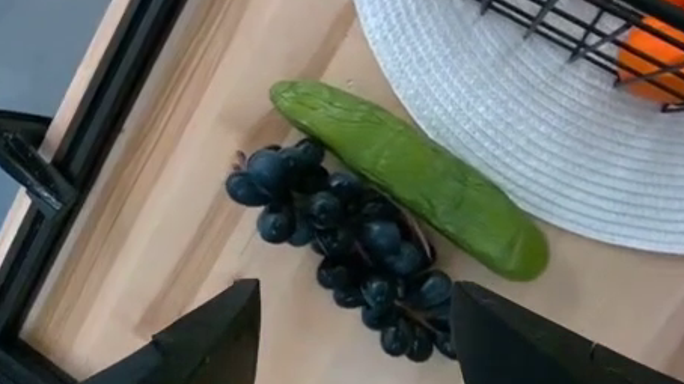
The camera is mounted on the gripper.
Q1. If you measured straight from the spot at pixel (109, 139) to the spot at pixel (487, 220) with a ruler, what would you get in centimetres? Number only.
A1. 22.4

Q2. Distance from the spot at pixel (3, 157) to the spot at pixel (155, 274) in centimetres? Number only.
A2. 10.8

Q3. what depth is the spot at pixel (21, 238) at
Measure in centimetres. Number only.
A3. 29.0

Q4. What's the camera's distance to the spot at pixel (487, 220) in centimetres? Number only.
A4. 23.4

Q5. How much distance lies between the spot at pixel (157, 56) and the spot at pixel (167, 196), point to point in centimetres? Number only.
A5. 8.5

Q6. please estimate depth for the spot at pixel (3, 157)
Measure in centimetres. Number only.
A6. 26.9

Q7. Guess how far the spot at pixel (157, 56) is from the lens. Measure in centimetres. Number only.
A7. 29.3

